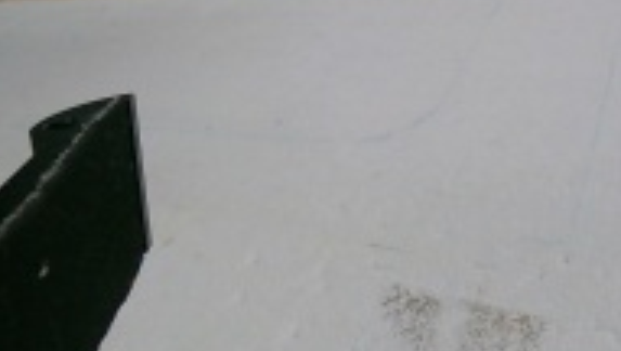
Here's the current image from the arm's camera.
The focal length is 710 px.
Along the camera's viewing axis, the spot at column 352, row 82 is 362 mm out.
The distance between the lens and the spot at column 460, row 92 is 326 mm.
Measured from the camera, the spot at column 21, row 115 is 434 mm away.
From the viewpoint of this photo, the spot at column 434, row 303 is 222 mm away.
Along the camera's viewing axis, the spot at column 37, row 108 is 437 mm out.
A straight line from the spot at column 352, row 82 to the spot at column 427, row 245 would be 139 mm long.
The camera depth at the spot at column 427, row 245 is 245 mm.
